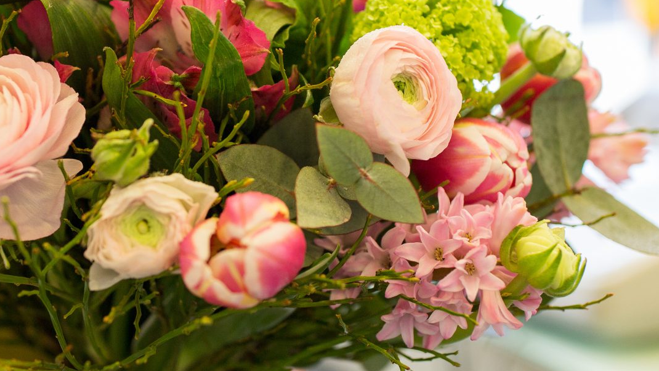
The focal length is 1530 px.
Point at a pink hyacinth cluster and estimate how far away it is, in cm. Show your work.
Position in the image: (447, 271)
Edge pixels: (333, 297), (537, 220)
Size in the image = sqrt((537 - 333)^2 + (297 - 220)^2) = 218 px
Actual size ≈ 9.4 cm
Distance from the camera = focal length * actual size / size in the image = 1530 * 9.4 / 218 = 66.0 cm
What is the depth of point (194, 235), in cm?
62.7
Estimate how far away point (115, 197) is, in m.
0.636
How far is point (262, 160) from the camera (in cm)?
67.1
